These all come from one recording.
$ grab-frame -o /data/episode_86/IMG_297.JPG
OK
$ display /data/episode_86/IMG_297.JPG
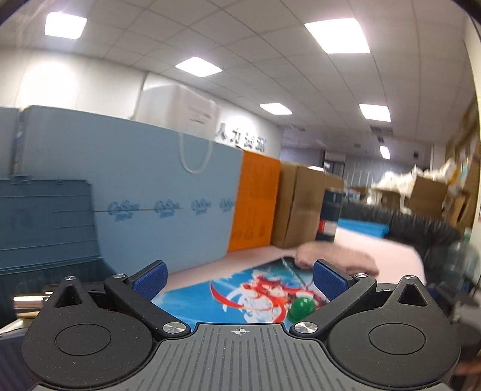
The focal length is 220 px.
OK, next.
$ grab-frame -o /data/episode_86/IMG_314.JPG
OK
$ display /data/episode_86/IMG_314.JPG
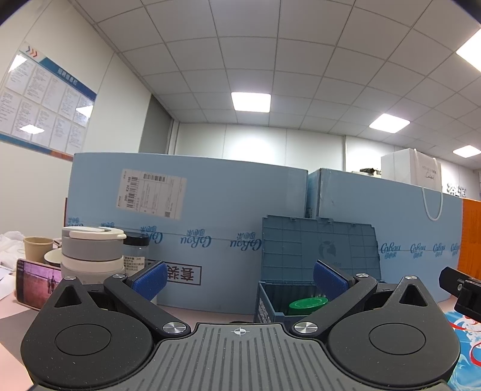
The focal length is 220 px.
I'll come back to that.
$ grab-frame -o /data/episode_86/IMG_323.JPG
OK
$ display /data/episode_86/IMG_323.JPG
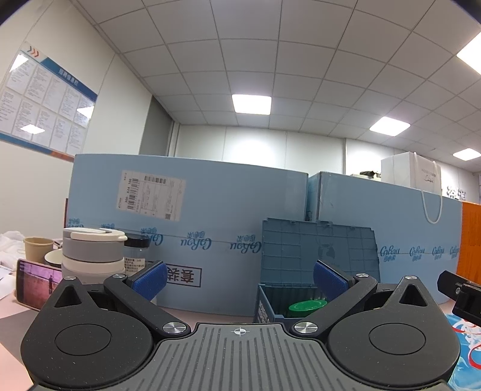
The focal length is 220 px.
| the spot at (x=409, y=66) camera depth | 151 cm |
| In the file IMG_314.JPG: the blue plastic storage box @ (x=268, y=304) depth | 21 cm |
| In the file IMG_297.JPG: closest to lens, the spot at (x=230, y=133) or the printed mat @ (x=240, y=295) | The printed mat @ (x=240, y=295) |
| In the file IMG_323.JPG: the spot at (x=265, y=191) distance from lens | 38 cm |
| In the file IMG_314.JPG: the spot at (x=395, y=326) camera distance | 5 cm |
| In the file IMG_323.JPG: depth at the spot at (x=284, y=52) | 193 cm |
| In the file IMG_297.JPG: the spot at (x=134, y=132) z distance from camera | 30 cm |
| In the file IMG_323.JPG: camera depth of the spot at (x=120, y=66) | 207 cm |
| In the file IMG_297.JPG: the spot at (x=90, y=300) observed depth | 7 cm |
